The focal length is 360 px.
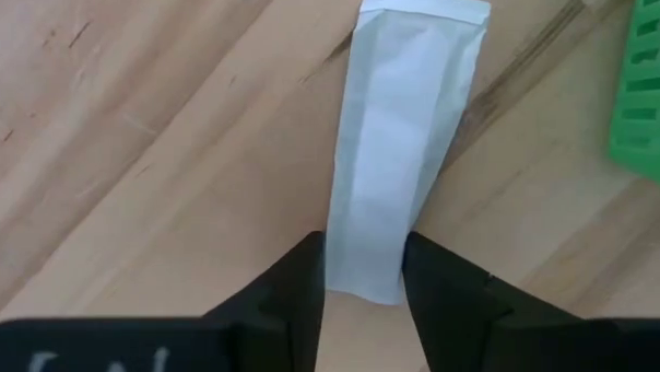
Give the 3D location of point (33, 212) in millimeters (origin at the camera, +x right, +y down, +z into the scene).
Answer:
(-89, 8, 106)

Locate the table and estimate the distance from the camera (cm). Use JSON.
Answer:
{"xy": [145, 130], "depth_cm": 10.2}

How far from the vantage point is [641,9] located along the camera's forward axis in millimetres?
90

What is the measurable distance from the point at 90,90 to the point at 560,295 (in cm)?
15.6

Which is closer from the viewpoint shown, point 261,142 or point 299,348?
point 299,348

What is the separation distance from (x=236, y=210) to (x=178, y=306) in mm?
38

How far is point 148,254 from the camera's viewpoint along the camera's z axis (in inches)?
4.30

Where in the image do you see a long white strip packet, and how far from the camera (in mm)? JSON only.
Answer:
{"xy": [402, 141], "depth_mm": 100}

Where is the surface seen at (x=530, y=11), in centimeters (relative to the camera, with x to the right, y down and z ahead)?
(5.5, -4.8, 9.6)

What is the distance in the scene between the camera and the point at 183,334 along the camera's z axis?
0.035 meters

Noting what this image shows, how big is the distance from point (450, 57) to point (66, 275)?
13.2 cm

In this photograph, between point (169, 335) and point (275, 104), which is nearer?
point (169, 335)

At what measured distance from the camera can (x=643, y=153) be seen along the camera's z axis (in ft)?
0.280

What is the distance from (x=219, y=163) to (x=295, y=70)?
35mm

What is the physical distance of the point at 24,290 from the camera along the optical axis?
111mm

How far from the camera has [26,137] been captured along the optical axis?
0.332 ft

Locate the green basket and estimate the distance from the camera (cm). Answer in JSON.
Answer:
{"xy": [648, 97], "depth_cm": 8.5}

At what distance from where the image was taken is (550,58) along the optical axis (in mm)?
98

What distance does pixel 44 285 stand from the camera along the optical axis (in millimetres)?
111

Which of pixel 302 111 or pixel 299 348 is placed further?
pixel 302 111
